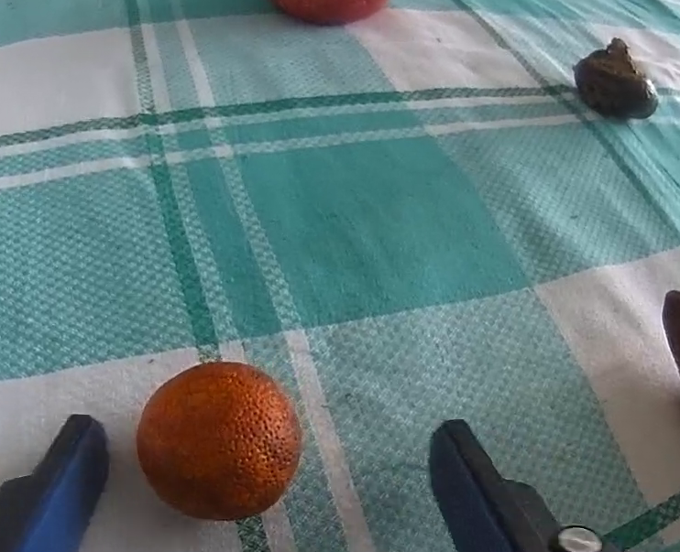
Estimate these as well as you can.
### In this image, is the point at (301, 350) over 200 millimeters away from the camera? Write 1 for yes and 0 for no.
0

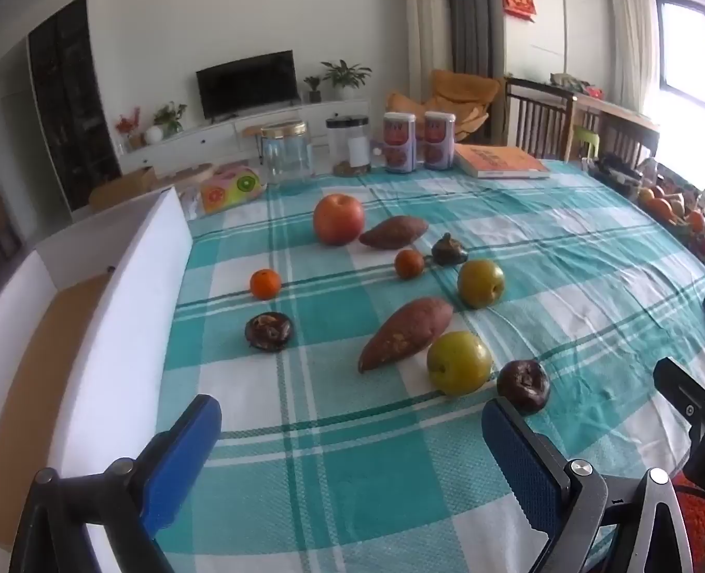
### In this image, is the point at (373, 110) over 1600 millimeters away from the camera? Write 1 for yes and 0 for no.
1

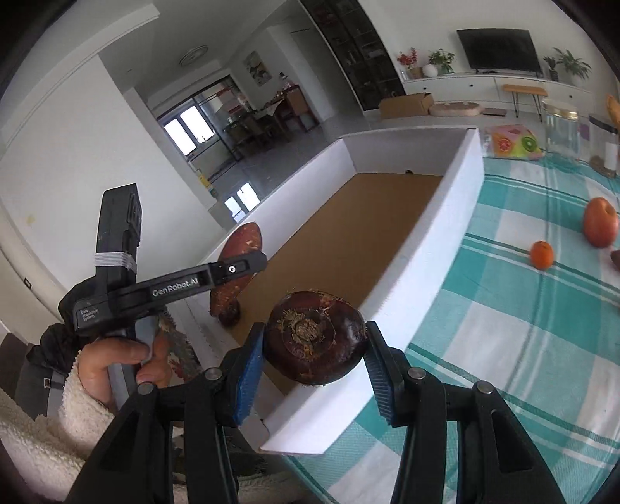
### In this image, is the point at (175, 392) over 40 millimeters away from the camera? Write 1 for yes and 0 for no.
1

